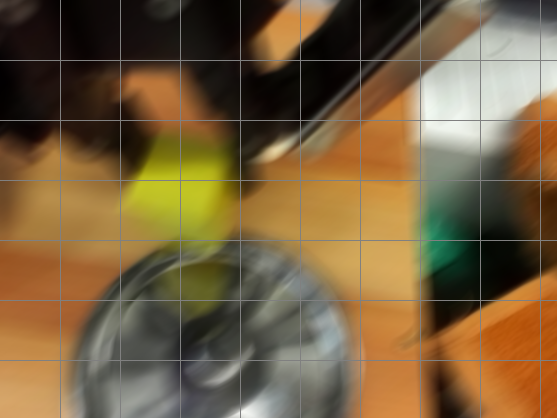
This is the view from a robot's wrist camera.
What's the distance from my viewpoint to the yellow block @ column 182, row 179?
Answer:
Approx. 14.5 centimeters.
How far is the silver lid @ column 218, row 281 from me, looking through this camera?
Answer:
Approx. 16.8 centimeters.
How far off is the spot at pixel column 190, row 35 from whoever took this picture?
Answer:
Approx. 7.3 centimeters.
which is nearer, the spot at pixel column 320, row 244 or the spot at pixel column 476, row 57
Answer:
The spot at pixel column 320, row 244.
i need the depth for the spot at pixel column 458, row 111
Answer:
Approx. 23.6 centimeters.
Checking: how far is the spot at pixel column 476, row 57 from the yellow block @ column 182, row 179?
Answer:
Approx. 20.6 centimeters.
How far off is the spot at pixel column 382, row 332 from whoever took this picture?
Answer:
Approx. 17.2 centimeters.
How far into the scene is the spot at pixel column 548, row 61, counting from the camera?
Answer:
Approx. 26.6 centimeters.
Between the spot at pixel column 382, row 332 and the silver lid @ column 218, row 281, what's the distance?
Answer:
Approx. 6.9 centimeters.
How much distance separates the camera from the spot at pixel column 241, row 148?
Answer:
Approx. 13.0 centimeters.
